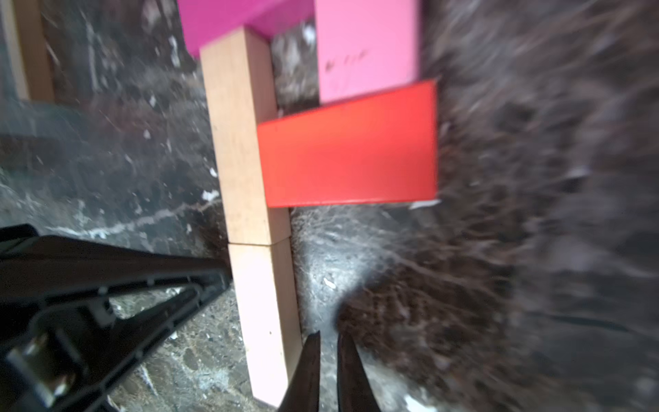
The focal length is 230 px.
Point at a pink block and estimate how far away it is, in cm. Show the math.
Location: (369, 35)
Edges: (318, 51), (418, 51)
Apparent span = 418 - 318 = 100 px
True span ≈ 3.0 cm
Distance from the camera = focal length * true span / apparent span = 230 * 3.0 / 100 = 6.9 cm
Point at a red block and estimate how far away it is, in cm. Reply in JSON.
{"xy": [353, 152], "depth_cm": 7.2}
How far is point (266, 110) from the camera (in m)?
0.092
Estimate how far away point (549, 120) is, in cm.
6.2
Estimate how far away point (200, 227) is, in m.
0.135
